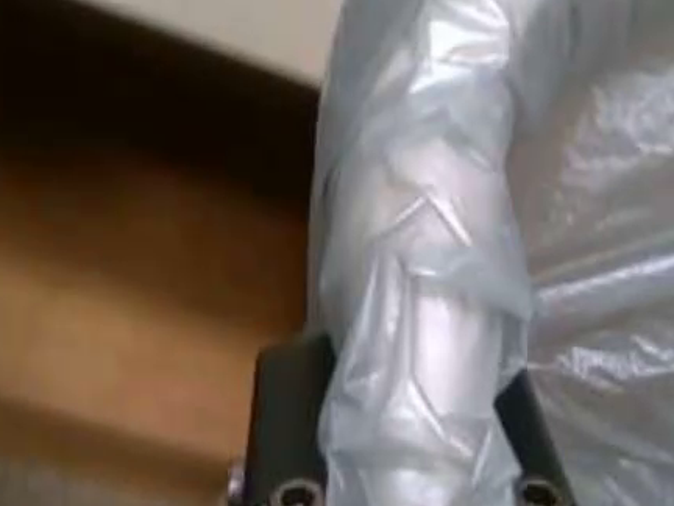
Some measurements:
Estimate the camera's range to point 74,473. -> The camera is 48.3 centimeters from point 74,473.
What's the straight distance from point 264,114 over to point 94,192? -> About 17.5 centimeters apart.
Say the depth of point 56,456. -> That's 47.3 centimeters.
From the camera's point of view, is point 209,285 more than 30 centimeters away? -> Yes
